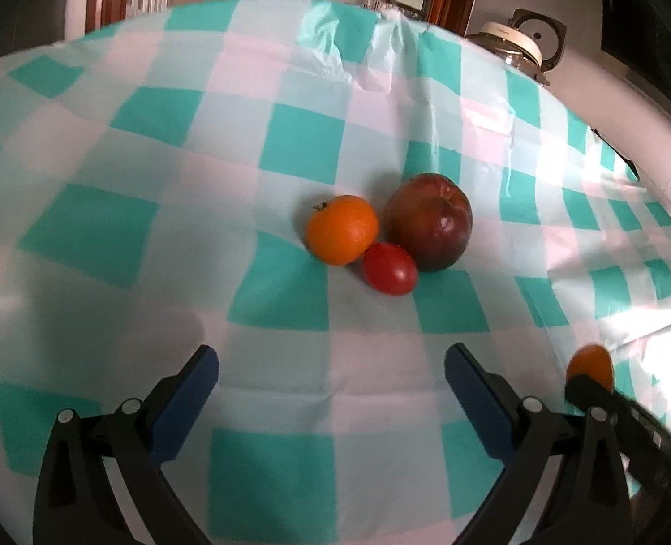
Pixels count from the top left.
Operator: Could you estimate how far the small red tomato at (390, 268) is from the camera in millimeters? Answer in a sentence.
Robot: Along the camera's viewing axis, the small red tomato at (390, 268) is 159 mm out.
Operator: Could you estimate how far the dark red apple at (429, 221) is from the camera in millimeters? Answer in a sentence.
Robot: Along the camera's viewing axis, the dark red apple at (429, 221) is 161 mm out.
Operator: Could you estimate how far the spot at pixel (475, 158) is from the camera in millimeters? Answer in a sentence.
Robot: Along the camera's viewing axis, the spot at pixel (475, 158) is 212 mm out.
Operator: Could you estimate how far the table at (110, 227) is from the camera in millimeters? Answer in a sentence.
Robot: Along the camera's viewing axis, the table at (110, 227) is 87 mm out.
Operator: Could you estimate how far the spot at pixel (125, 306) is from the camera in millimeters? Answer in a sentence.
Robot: Along the camera's viewing axis, the spot at pixel (125, 306) is 92 mm out.
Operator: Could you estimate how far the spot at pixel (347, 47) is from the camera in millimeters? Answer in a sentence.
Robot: Along the camera's viewing axis, the spot at pixel (347, 47) is 164 mm out.
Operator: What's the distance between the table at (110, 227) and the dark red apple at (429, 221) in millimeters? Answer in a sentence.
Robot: The distance from the table at (110, 227) to the dark red apple at (429, 221) is 170 mm.
